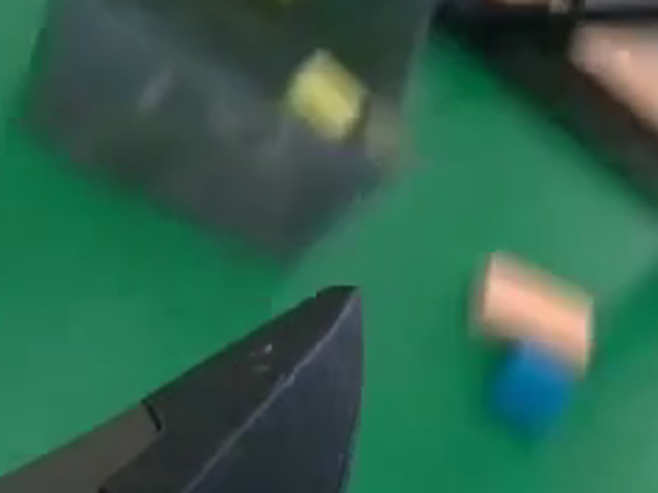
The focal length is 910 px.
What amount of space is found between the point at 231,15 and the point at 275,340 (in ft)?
1.225

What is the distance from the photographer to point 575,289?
46.8 cm

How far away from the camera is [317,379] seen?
9.2 centimetres

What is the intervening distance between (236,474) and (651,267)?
482 mm

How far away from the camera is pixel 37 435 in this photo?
0.300 meters

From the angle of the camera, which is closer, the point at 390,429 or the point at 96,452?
the point at 96,452

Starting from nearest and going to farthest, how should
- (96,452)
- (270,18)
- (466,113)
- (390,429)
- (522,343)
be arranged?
(96,452)
(390,429)
(522,343)
(270,18)
(466,113)

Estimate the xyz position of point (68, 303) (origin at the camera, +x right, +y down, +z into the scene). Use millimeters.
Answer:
(-85, 19, 328)

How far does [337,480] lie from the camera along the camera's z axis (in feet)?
0.330

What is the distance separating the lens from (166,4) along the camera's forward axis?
0.427 m

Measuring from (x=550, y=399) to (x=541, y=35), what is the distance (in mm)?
223

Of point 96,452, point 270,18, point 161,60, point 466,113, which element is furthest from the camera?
point 466,113

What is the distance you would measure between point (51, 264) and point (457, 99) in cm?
25.6

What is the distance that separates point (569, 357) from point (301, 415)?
13.96 inches

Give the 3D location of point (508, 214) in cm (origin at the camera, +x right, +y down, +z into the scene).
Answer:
(9.5, -1.7, 47.3)

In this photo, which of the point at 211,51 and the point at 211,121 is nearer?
the point at 211,121

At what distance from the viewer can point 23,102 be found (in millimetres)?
352

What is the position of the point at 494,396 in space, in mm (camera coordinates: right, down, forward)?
(73, 65, 395)

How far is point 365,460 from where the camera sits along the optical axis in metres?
0.350

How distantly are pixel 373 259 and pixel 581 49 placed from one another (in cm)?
25.4

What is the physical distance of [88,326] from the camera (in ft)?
1.074

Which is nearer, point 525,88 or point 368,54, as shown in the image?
point 368,54

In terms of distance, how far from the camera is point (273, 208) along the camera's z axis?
35.0 centimetres
